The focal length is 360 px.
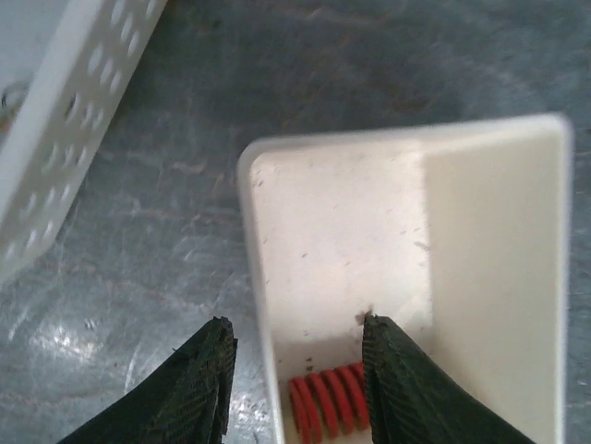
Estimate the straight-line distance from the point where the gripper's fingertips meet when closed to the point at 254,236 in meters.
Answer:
0.083

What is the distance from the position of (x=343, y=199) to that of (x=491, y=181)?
0.065 meters

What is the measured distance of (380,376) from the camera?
82mm

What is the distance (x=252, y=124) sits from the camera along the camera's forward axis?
16.3 centimetres

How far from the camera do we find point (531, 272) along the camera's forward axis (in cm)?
13.7

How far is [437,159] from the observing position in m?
0.178

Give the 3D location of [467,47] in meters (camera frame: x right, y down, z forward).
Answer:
(0.085, -0.091, 0.182)

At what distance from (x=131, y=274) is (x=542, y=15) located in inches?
9.65

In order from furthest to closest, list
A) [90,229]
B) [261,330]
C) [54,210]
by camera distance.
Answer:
1. [261,330]
2. [90,229]
3. [54,210]

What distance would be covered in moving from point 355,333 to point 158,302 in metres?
0.100

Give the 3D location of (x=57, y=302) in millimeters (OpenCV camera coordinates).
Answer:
(-105, 33, 153)

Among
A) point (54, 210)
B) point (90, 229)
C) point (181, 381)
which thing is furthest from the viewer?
point (90, 229)

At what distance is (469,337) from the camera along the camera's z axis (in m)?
0.172

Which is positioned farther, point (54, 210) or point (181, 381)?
point (54, 210)

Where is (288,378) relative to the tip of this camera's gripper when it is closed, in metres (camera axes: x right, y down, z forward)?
(-0.007, 0.045, 0.089)

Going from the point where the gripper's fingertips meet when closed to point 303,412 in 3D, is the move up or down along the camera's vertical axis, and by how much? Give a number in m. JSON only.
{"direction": "down", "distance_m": 0.057}

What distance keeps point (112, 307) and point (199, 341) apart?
0.100m

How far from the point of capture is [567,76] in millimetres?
198

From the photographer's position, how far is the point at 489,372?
162 mm

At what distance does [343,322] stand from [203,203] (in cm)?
9.2

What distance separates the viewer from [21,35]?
13.7cm

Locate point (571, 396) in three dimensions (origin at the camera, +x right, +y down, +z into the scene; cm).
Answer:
(17.8, 11.2, 23.4)

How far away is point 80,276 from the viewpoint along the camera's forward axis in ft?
0.506

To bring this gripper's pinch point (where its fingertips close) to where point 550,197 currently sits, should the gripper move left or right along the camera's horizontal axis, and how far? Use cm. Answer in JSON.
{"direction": "right", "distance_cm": 8.7}

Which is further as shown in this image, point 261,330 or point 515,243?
point 261,330

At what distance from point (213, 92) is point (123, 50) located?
0.144ft

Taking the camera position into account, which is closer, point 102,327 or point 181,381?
point 181,381
